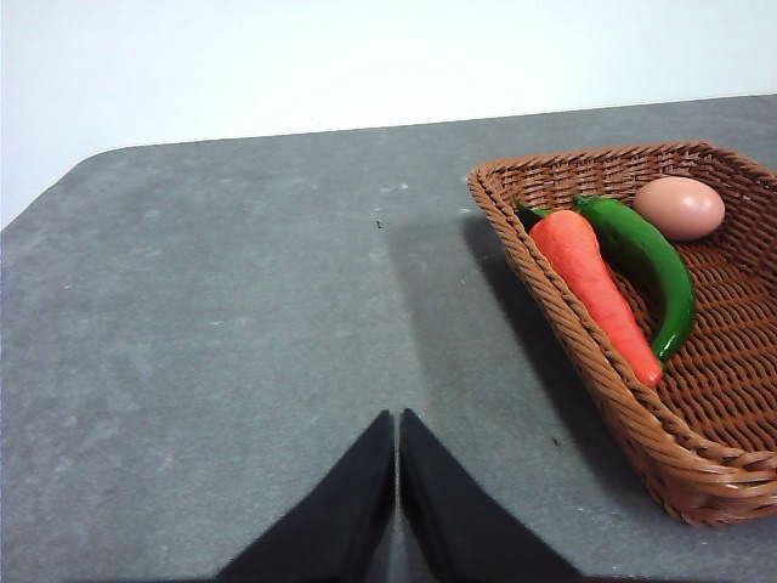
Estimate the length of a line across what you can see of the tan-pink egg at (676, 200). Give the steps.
Physical size ≈ 5.3 cm
Endpoints: (654, 181), (712, 232)
Size in pixels = sqrt((712 - 654)^2 + (232 - 181)^2) = 77 px
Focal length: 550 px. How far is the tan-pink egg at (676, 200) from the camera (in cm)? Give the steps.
Distance from the camera = focal length * physical size / size in pixels = 550 * 5.3 / 77 = 37.9 cm
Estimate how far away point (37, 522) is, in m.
0.248
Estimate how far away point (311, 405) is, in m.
0.301
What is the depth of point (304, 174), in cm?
59.7
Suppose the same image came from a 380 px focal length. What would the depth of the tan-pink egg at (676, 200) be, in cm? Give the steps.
Distance from the camera = focal length * physical size / size in pixels = 380 * 5.3 / 77 = 26.2 cm
